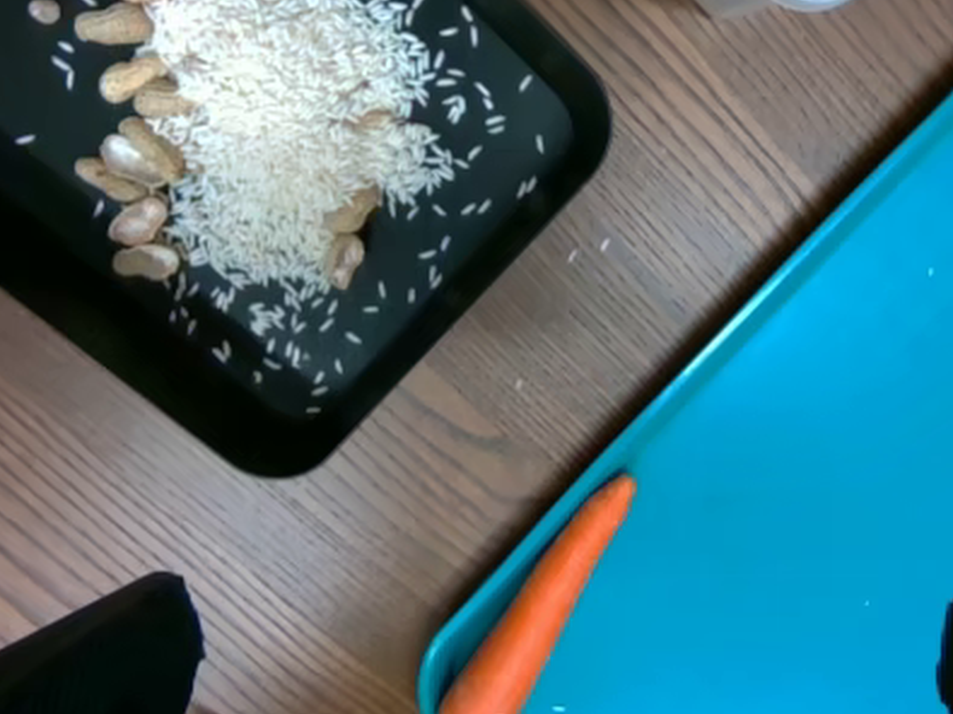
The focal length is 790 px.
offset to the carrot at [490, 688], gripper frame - 33 mm left, 199 mm down, 155 mm forward.
